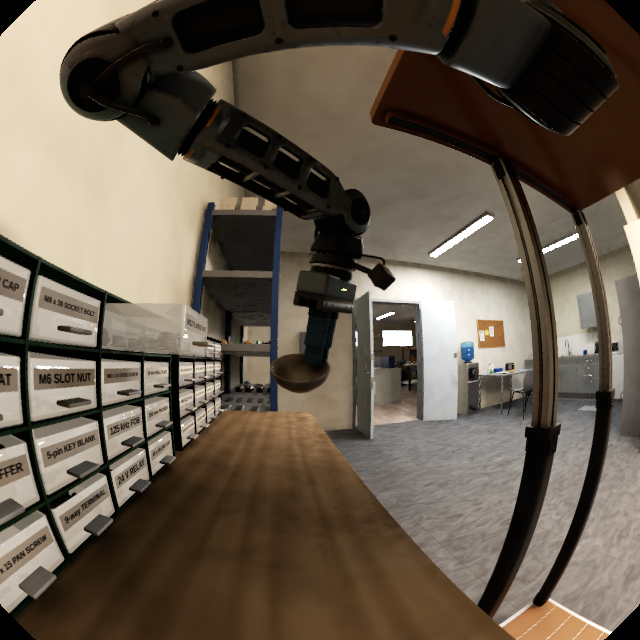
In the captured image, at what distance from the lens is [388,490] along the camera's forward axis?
1770mm

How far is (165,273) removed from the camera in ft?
2.685

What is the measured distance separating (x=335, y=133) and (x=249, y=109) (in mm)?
720

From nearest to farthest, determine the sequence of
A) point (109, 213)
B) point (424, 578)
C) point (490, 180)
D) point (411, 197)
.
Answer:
point (424, 578), point (109, 213), point (490, 180), point (411, 197)

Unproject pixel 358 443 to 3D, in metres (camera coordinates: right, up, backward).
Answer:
(0.508, -1.631, -3.117)

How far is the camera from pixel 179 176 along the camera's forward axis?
80.3 cm

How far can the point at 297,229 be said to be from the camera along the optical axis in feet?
11.213

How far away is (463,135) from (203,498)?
2.623 feet

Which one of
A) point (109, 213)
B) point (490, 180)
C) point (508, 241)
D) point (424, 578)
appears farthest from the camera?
point (508, 241)

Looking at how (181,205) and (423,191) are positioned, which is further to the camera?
(423,191)

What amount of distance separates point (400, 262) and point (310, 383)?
4.586m

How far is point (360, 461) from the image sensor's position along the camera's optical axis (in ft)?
8.142

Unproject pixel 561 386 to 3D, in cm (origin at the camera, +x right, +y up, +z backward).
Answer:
(511.7, -140.9, -363.1)

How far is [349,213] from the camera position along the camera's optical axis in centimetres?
33.2

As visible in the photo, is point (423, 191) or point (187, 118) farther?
point (423, 191)

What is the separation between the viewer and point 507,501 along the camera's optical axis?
3.908ft

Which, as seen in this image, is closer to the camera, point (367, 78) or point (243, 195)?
point (367, 78)

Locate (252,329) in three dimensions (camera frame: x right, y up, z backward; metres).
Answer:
(-1.036, -0.146, -3.868)

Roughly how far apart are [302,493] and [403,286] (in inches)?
175.03

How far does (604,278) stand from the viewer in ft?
9.582

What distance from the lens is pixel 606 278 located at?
286.8cm

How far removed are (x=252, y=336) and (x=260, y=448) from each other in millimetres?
3389

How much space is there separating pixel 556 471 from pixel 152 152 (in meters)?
3.275
